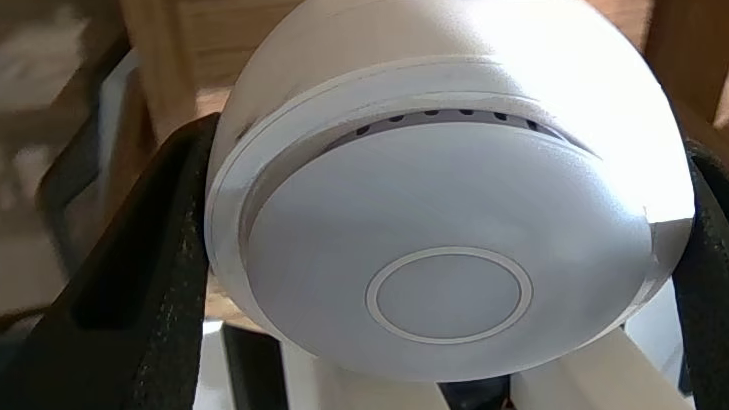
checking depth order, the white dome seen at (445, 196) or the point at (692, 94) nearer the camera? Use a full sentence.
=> Out of the white dome seen at (445, 196) and the point at (692, 94), closest to the camera is the white dome seen at (445, 196).
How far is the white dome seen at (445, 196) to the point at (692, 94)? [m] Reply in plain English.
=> Straight-line distance, the white dome seen at (445, 196) to the point at (692, 94): 0.284 m.
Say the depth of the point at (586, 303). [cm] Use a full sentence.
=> From the viewpoint of this photo, the point at (586, 303) is 11.1 cm away.
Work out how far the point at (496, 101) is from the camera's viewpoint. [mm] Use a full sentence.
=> The depth of the point at (496, 101) is 89 mm.
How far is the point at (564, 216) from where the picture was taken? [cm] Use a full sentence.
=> The point at (564, 216) has a depth from the camera of 9.8 cm.
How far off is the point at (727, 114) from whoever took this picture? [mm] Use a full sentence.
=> Along the camera's viewing axis, the point at (727, 114) is 311 mm out.
